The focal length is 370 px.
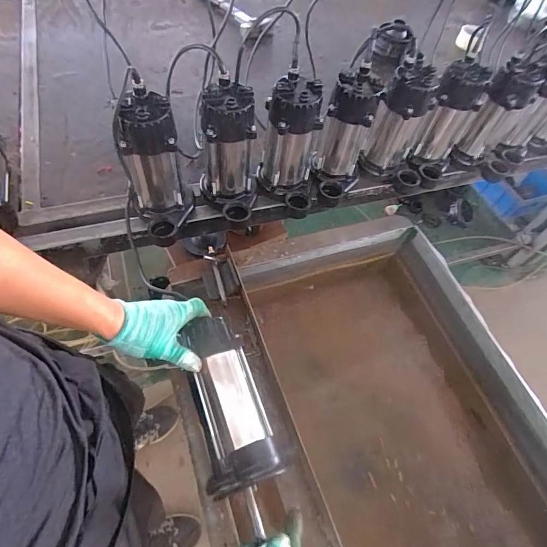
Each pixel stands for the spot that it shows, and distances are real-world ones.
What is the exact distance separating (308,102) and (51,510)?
2.067ft

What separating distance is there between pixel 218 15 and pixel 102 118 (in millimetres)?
546

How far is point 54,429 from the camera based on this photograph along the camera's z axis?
0.328 metres

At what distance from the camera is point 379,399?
0.797m

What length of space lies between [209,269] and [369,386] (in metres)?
0.439

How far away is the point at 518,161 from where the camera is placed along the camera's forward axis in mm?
878

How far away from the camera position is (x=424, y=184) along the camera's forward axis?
32.47 inches

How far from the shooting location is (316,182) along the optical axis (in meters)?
0.801

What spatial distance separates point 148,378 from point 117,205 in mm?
765

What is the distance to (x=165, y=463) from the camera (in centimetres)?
114.2

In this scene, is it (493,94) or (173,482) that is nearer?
(493,94)

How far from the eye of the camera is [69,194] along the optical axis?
746 millimetres

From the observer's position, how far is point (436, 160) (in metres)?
0.858

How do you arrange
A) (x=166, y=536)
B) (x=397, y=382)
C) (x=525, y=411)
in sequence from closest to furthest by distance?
(x=525, y=411), (x=397, y=382), (x=166, y=536)

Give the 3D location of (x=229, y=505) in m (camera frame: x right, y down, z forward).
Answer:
(-0.060, 0.314, 0.496)

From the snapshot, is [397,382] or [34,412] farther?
[397,382]

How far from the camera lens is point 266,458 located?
39.6 cm

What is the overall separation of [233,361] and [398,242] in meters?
0.534

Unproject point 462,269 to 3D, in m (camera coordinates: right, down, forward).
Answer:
(0.888, -0.017, 1.717)

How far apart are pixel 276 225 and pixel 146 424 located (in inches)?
31.06

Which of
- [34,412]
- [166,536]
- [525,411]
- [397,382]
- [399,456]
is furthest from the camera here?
[166,536]

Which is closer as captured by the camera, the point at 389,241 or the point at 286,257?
the point at 286,257

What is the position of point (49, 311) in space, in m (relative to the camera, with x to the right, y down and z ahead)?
(-0.253, 0.043, 0.413)
